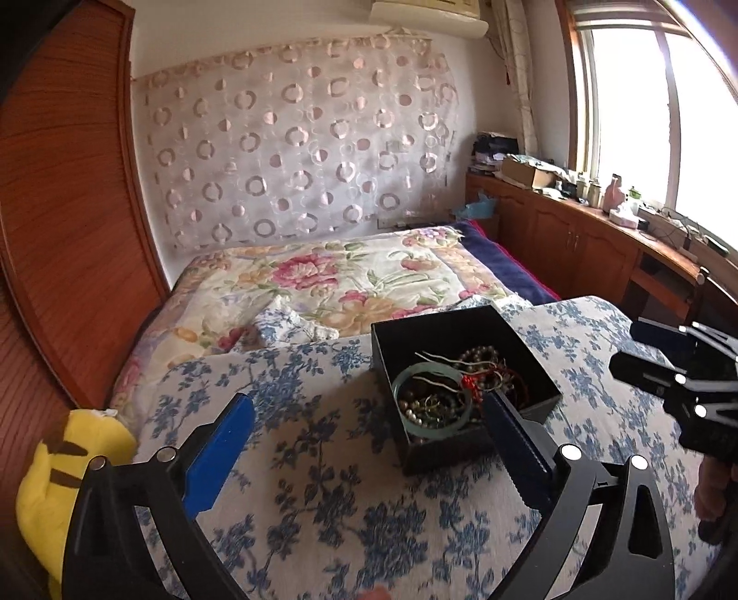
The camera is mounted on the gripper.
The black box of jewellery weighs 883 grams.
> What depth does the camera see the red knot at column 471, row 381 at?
22.3 cm
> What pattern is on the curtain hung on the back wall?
It has a pattern of rings and dots.
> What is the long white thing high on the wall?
It is an air conditioner.
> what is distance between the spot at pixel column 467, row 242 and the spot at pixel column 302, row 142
128.1 cm
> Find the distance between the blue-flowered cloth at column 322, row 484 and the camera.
19.1 cm
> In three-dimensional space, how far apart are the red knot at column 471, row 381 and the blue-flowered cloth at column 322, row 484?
14.7 cm
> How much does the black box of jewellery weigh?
883 grams
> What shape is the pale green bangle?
A round ring
